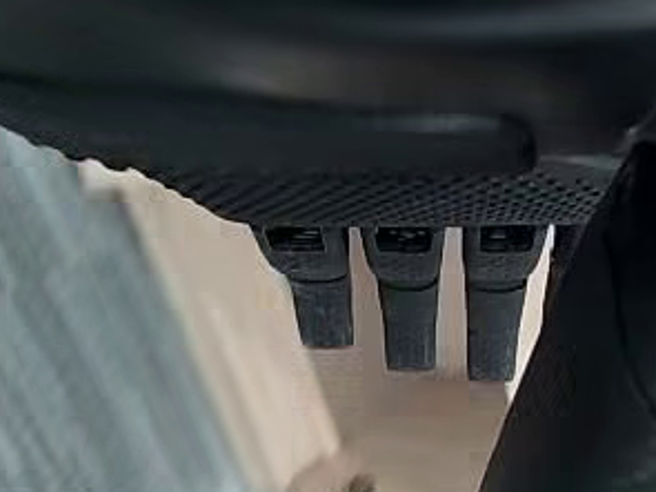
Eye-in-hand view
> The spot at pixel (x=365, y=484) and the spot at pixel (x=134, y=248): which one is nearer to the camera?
the spot at pixel (x=365, y=484)
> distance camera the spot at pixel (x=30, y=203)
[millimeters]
701 millimetres
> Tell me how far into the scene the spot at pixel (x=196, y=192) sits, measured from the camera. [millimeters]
98 millimetres
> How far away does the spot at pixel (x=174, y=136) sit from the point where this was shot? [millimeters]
68 millimetres
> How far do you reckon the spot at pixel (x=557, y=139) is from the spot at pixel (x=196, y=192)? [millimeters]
52 millimetres
